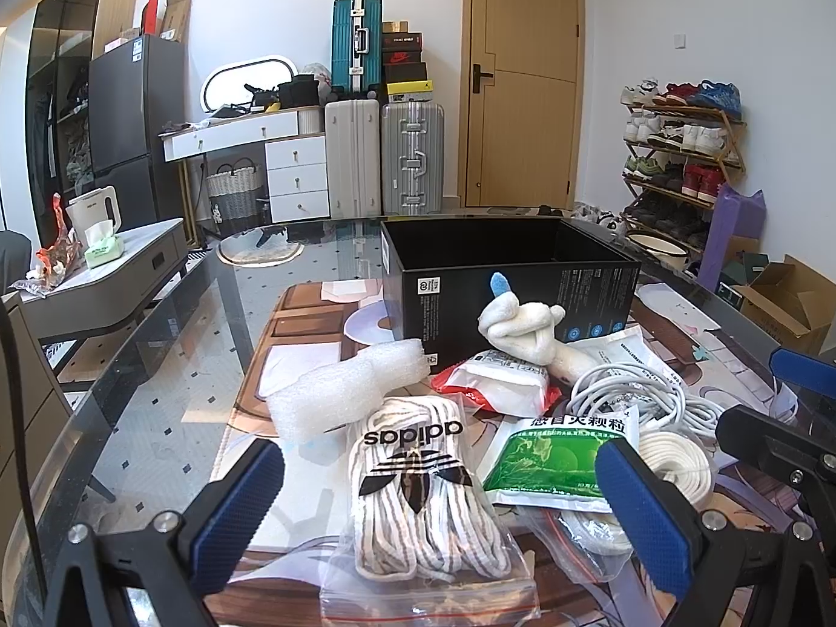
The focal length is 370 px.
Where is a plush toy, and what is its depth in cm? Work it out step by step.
Location: (522, 330)
Endpoints: (523, 360), (552, 306)
Apparent size = √((552 - 523)² + (360 - 306)²) = 61 px
Physical size ≈ 3.5 cm
Distance = focal length × physical size / apparent size = 370 × 3.5 / 61 = 21.2 cm
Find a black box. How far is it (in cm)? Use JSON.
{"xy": [428, 292], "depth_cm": 20.9}
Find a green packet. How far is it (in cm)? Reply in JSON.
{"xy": [535, 461], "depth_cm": 16.3}
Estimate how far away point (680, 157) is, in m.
1.441
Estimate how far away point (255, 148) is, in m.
1.803
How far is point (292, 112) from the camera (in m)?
1.621
